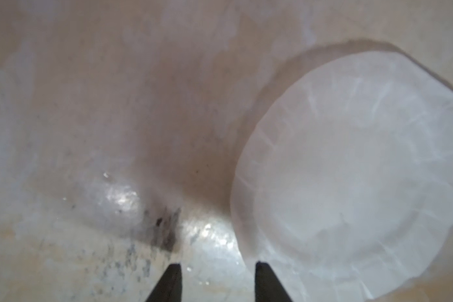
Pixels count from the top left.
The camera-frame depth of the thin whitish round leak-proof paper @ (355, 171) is 105 millimeters.
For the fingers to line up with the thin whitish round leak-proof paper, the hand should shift 66 millimeters right.
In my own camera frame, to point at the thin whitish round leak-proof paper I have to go up.
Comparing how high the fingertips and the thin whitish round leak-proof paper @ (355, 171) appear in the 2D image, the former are lower.
